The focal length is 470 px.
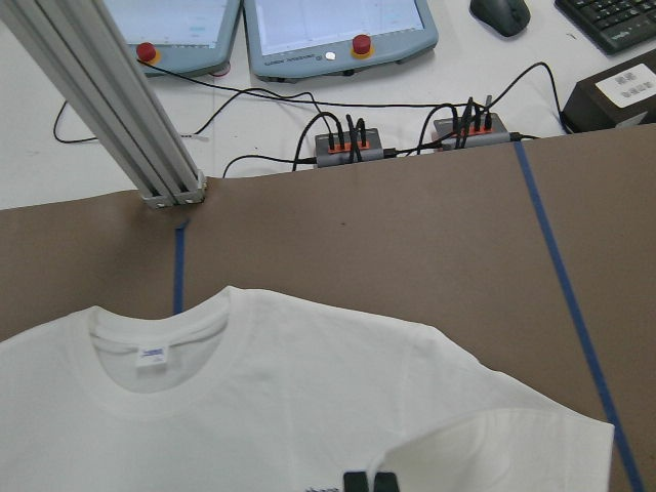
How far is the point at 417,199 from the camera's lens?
0.535m

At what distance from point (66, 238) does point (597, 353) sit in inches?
22.69

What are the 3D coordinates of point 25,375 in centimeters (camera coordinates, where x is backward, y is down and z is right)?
(-47.8, 13.3, -30.8)

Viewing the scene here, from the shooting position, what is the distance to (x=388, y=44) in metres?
0.742

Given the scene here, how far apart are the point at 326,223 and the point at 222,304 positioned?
0.142 metres

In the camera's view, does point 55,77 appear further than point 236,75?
No

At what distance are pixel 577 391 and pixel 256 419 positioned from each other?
0.296m

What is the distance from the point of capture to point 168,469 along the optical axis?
429 mm

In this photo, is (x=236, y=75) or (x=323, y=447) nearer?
(x=323, y=447)

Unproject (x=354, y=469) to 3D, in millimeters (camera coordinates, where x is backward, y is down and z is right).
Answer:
(-414, 197, 22)

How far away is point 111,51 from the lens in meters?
0.367

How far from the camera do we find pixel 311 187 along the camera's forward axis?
552mm

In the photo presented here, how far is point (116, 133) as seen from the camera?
1.434 feet

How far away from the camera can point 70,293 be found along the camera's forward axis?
0.516m

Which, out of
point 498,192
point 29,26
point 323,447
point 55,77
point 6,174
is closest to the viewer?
point 29,26

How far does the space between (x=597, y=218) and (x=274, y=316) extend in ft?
1.176

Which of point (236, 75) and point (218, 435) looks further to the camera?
point (236, 75)

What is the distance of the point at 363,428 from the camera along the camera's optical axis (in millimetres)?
428

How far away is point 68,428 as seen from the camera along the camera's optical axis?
0.452 m

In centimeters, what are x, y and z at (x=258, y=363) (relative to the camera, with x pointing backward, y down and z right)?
(-46.5, 11.7, -6.9)

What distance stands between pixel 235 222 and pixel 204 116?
0.291 metres

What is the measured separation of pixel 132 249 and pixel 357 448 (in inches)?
12.69

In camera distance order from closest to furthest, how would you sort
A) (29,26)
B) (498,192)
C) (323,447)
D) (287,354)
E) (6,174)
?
1. (29,26)
2. (323,447)
3. (287,354)
4. (498,192)
5. (6,174)
